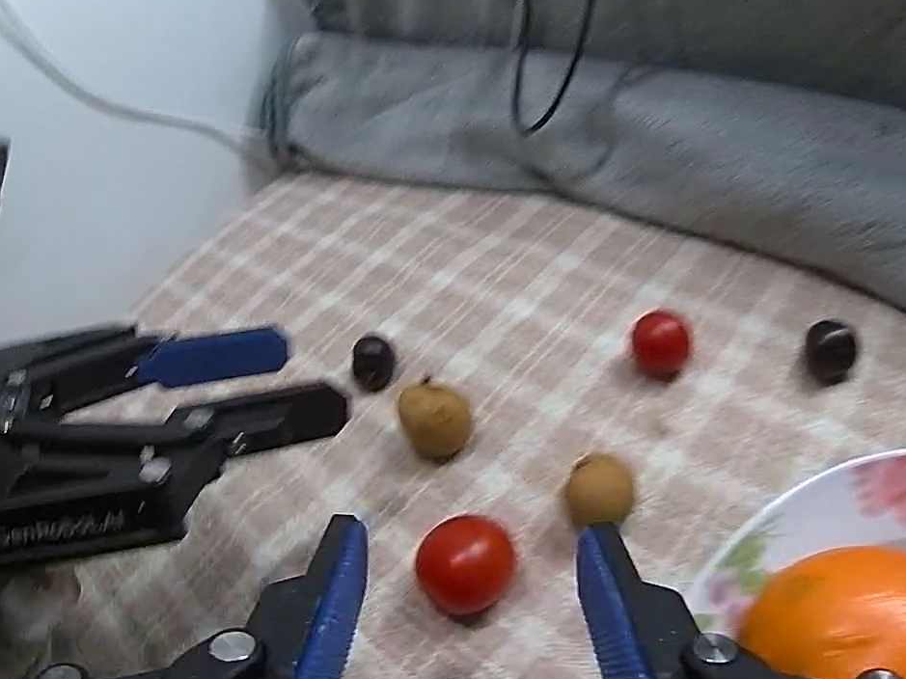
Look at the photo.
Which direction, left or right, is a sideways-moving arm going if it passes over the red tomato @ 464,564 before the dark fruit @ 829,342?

right

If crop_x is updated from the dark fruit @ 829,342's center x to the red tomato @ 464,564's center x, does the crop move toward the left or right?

left

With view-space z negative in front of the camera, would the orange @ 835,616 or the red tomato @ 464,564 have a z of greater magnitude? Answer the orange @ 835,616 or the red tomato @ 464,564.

the red tomato

